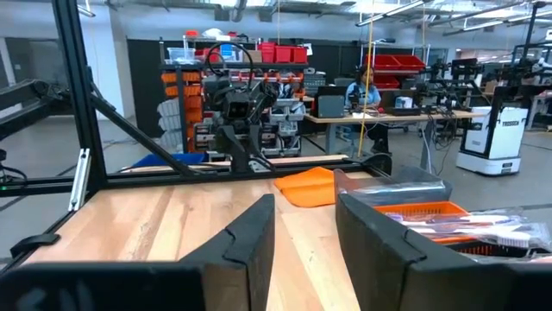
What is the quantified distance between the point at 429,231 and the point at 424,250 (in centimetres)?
41.9

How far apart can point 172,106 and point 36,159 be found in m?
2.397

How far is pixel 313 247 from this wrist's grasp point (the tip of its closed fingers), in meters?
0.384

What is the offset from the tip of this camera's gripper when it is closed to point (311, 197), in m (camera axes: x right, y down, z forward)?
(0.070, 0.076, 0.543)

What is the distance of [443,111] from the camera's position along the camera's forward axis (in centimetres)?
276.1

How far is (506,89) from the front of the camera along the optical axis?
3013 millimetres

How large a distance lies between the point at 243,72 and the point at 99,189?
70.14 inches

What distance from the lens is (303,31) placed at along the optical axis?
17.013 ft

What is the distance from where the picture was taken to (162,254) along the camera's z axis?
449mm

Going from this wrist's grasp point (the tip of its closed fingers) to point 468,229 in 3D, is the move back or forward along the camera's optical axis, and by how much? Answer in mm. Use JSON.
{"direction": "forward", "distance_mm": 282}

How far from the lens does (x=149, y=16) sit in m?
4.845

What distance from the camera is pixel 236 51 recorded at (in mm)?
2276

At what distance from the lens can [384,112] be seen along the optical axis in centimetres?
267.3

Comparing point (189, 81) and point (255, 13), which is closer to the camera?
point (189, 81)

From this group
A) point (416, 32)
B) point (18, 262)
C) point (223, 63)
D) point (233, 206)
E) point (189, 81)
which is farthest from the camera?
point (416, 32)

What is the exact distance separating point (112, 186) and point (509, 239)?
2.623ft

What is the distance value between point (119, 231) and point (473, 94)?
414.8 centimetres

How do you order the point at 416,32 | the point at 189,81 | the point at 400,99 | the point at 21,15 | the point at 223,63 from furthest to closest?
the point at 416,32 → the point at 21,15 → the point at 400,99 → the point at 189,81 → the point at 223,63

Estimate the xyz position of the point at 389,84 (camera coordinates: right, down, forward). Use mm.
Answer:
(1989, -1285, 4930)

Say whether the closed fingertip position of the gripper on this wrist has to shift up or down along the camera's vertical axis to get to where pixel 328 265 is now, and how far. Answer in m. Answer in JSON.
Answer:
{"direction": "down", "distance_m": 0.146}

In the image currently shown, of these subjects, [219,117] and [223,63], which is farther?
[223,63]

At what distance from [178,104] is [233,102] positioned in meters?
2.304

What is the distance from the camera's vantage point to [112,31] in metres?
4.779

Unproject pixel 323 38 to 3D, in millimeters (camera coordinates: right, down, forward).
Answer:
(880, -2231, 5252)

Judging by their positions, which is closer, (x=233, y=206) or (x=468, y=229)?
(x=468, y=229)

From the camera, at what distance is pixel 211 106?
0.619 metres

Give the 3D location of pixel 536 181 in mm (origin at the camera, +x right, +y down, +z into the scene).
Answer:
(2831, 273, 3024)
